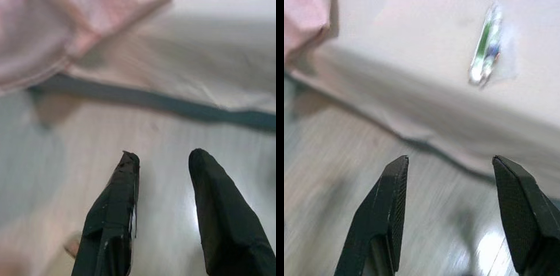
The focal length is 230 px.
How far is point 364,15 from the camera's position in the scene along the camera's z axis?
45.0 cm

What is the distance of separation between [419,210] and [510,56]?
1.678ft

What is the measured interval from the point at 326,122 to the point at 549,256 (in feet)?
3.143

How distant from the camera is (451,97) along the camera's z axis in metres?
0.381

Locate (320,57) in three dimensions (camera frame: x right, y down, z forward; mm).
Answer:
(-235, -188, 546)

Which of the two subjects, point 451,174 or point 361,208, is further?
point 451,174

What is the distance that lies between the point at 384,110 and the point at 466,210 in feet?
1.190

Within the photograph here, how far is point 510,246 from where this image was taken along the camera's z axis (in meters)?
0.088

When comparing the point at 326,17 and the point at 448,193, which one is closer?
the point at 326,17

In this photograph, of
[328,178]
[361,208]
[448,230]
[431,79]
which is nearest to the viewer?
[361,208]

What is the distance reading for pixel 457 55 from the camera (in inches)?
14.26

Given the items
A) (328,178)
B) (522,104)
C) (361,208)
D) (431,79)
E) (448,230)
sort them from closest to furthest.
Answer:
(361,208) < (522,104) < (431,79) < (448,230) < (328,178)

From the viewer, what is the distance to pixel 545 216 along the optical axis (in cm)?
6.9

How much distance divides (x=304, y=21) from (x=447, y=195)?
1.817ft

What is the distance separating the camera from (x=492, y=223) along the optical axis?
638 mm

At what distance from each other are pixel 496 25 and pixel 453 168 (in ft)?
1.486

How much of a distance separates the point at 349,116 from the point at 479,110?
659mm

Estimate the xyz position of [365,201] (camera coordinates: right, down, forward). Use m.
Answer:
(-0.019, 0.021, 0.078)

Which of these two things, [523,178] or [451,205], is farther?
[451,205]

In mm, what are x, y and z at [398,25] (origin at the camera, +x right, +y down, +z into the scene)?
(-41, -204, 419)

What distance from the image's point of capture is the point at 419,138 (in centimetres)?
59.0

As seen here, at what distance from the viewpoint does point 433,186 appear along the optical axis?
715 mm

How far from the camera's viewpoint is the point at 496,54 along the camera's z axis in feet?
1.115
